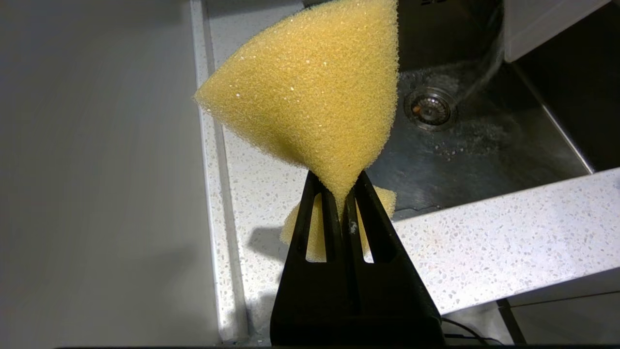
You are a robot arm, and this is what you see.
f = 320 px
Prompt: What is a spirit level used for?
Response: It is used to check whether a surface is perfectly horizontal or vertical.

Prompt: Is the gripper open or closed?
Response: Closed, pinching the sponge

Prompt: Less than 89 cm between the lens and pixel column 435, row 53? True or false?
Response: True.

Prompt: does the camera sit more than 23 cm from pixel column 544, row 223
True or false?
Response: True.

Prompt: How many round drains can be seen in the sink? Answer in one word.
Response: One

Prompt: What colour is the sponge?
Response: Yellow

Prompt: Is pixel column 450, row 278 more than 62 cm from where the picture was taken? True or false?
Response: False.

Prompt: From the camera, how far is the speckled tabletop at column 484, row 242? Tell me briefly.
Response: Close to 32.8 cm.

